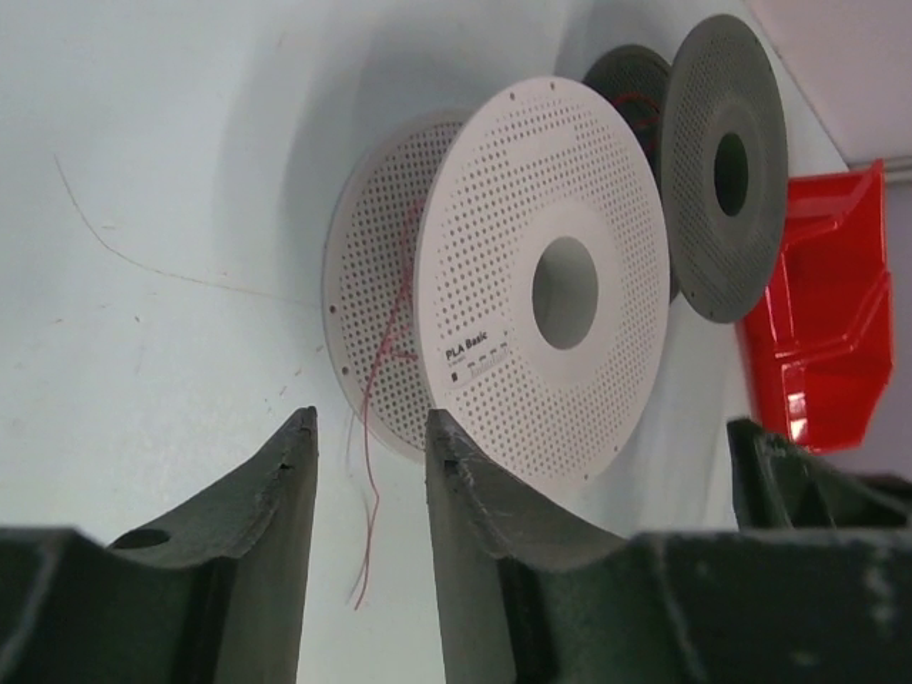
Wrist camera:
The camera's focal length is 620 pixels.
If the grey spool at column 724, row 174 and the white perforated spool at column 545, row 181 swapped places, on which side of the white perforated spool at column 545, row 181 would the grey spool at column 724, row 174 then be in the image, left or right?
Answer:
left
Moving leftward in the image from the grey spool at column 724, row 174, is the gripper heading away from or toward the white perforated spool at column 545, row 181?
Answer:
toward
